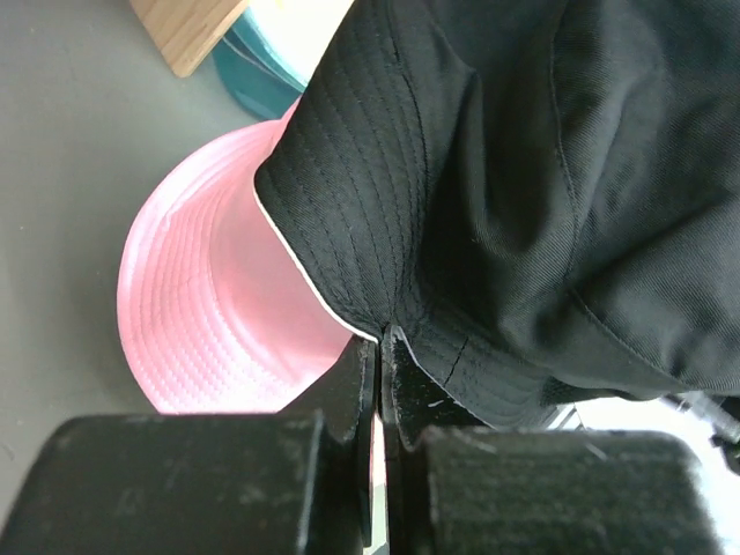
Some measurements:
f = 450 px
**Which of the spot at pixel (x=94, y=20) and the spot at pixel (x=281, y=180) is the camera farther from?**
spot at pixel (x=94, y=20)

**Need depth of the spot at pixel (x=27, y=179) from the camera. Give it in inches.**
10.8

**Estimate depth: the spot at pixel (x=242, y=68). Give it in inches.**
16.2

